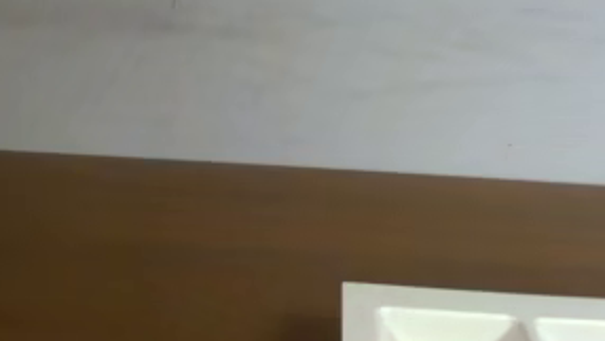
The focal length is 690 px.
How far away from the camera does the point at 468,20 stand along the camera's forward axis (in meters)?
0.572

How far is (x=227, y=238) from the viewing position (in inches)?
19.74

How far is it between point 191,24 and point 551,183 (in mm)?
339

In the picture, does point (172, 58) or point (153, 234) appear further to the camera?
point (172, 58)

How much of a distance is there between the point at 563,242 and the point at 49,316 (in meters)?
0.367

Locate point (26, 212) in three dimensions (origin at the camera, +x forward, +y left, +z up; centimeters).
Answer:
(52.5, 21.4, -3.3)

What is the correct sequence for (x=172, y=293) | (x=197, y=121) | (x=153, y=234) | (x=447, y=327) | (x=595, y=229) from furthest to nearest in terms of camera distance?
(x=197, y=121), (x=595, y=229), (x=153, y=234), (x=172, y=293), (x=447, y=327)

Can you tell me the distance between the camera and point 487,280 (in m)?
0.463

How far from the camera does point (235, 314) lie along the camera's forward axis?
0.414 metres

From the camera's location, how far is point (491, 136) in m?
0.607

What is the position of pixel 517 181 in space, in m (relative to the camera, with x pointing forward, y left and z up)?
(0.617, -0.190, -0.011)

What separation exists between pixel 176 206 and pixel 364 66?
19.4cm

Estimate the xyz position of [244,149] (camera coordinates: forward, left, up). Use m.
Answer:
(0.620, 0.052, 0.017)

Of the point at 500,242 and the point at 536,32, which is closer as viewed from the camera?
the point at 500,242

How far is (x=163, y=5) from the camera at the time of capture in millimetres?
578

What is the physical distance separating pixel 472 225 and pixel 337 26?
0.637ft

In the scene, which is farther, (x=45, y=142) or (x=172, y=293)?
(x=45, y=142)

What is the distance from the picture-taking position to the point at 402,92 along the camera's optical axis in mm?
596

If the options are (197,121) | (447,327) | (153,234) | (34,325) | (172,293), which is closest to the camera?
(447,327)

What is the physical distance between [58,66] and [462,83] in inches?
13.54

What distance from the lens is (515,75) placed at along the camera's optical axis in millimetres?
586

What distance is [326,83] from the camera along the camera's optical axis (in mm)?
595

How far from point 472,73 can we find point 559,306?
0.284 meters
